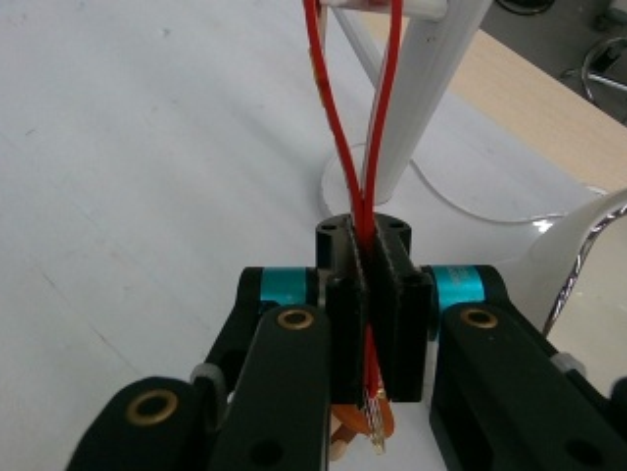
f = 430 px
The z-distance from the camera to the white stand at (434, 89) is 14.2 centimetres.
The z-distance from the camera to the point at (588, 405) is 5.3 centimetres.
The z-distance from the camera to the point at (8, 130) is 24.1 centimetres.
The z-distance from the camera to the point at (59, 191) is 23.0 centimetres.
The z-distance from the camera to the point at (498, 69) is 29.6 centimetres.
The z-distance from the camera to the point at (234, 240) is 22.6 centimetres.
